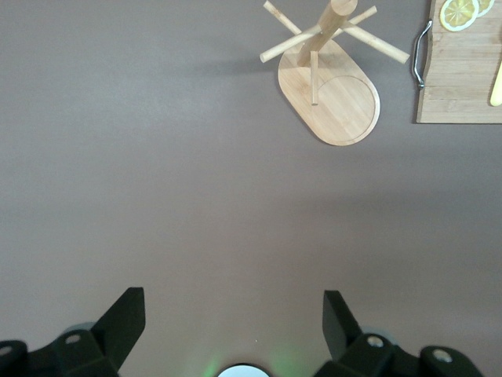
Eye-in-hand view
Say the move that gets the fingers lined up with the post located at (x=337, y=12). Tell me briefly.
0.087 m right and 0.216 m up should do it.
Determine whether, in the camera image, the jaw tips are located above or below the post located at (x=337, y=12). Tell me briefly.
In the camera image, the jaw tips are below the post located at (x=337, y=12).
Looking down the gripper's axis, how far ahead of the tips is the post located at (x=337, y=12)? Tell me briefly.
About 0.132 m along the axis.
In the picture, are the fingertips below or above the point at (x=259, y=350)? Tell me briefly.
In the picture, the fingertips are above the point at (x=259, y=350).
